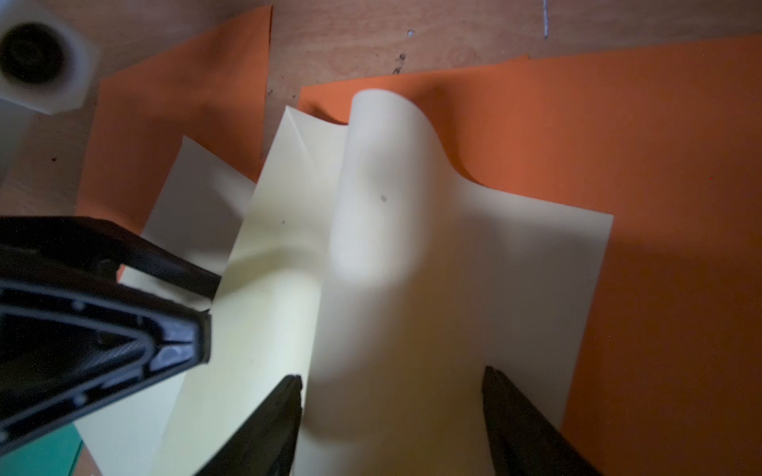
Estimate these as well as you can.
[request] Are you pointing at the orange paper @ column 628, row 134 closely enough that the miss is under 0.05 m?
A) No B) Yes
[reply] A
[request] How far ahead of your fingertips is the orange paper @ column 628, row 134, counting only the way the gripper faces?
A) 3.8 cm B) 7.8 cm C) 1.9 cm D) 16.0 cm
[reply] A
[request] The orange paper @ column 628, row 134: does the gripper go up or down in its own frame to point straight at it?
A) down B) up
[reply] B
